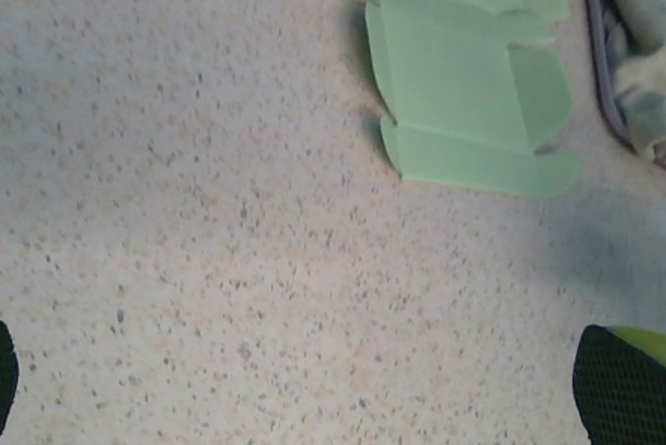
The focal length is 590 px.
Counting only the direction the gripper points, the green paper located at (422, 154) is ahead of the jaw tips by 29.4 centimeters.
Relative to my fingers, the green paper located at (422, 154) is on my right.
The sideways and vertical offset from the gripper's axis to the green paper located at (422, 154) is 8.8 centimeters right and 12.4 centimeters down.
